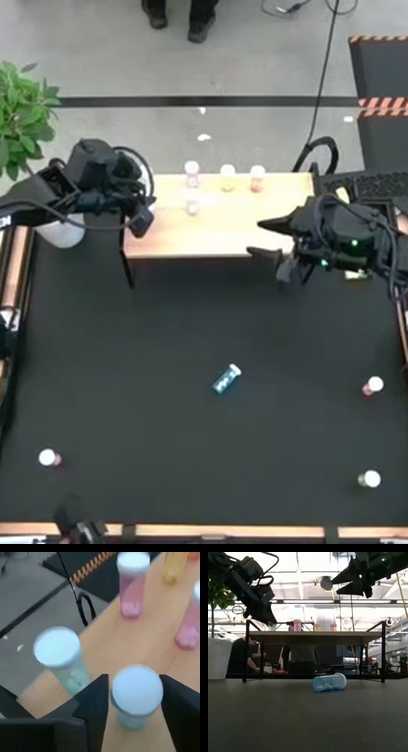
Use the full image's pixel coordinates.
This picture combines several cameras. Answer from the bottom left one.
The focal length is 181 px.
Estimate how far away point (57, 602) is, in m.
1.582
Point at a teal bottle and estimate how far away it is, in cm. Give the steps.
Position in the image: (135, 697)
Edge pixels: (111, 697), (162, 697)
Size in pixels = 162 - 111 = 51 px
Physical size: about 2.6 cm
Depth = focal length * physical size / size in pixels = 181 * 2.6 / 51 = 9.2 cm
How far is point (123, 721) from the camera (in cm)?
12.7
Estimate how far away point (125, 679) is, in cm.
9.7
